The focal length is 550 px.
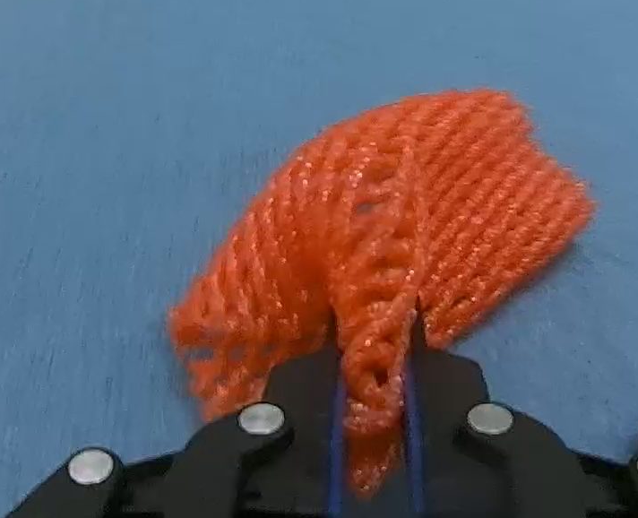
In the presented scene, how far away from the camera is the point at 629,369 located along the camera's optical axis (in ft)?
0.433

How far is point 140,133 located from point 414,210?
110 mm

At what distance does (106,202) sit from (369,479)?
0.115 m

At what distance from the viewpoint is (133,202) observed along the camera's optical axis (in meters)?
0.165

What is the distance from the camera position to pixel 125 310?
0.144m

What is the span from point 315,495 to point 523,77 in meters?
0.187

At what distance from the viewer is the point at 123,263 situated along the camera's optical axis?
0.152 meters

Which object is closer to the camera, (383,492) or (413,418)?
(413,418)

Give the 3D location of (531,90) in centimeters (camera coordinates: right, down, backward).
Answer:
(8.3, -6.5, -19.7)

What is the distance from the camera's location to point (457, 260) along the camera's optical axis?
0.412 ft

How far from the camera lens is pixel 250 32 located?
217 millimetres

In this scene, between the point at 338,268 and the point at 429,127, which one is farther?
the point at 429,127

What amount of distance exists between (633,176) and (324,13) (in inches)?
5.77

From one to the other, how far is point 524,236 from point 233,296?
73 mm

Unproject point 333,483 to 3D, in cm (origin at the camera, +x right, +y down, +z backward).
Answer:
(0.1, 3.2, -7.4)

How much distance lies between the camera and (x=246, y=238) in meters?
0.124

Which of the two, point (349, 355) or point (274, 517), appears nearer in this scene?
point (274, 517)

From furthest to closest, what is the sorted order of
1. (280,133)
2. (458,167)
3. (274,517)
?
1. (280,133)
2. (458,167)
3. (274,517)

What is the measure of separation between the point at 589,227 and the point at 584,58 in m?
0.099

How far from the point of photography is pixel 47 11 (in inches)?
9.04

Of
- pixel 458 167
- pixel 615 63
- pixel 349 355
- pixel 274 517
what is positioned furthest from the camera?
pixel 615 63

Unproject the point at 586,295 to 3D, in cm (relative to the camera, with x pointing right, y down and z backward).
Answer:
(7.6, 1.2, -14.6)

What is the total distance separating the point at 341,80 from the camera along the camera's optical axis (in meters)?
0.198
